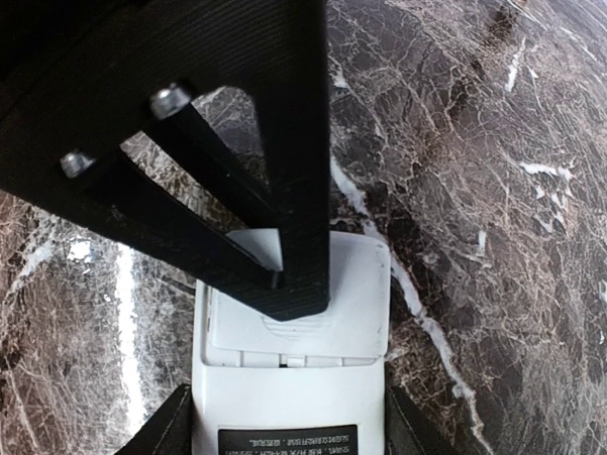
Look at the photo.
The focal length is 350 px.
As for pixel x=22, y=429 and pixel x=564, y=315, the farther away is pixel x=564, y=315.
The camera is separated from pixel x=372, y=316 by 9.2cm.
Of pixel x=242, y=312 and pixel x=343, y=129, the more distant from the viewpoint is pixel x=343, y=129.
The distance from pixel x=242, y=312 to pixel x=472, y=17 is 24.3cm.
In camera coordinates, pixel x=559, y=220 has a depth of 13.4cm.
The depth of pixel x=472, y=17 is 19.5cm.
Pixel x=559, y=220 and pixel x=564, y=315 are 4.5cm apart.
